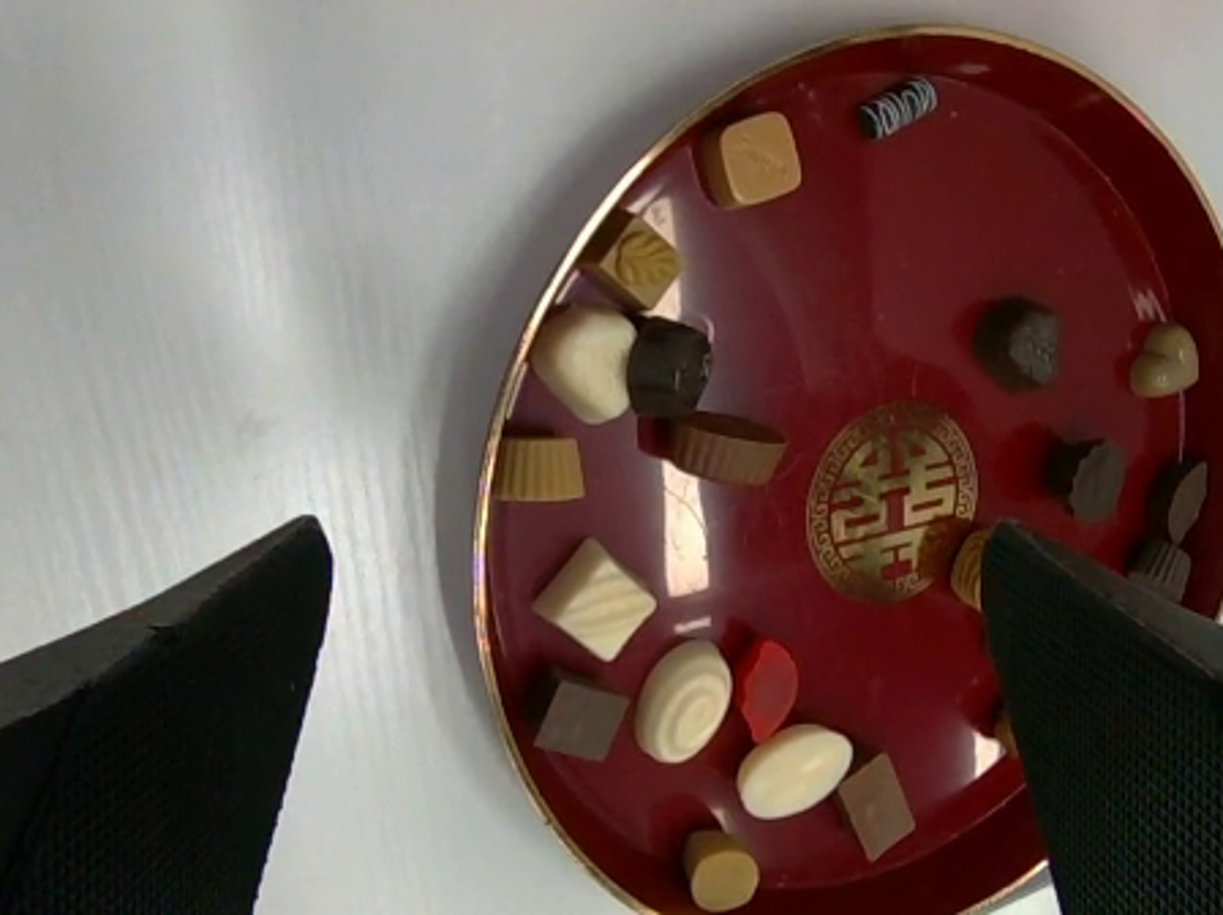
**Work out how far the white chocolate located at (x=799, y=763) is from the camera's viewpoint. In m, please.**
~0.342 m

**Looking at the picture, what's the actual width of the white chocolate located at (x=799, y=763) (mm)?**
~38 mm

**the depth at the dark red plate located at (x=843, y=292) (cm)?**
~33.9 cm

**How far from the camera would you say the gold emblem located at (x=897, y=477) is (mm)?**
~360 mm

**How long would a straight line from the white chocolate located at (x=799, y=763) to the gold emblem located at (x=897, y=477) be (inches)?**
~3.9 in

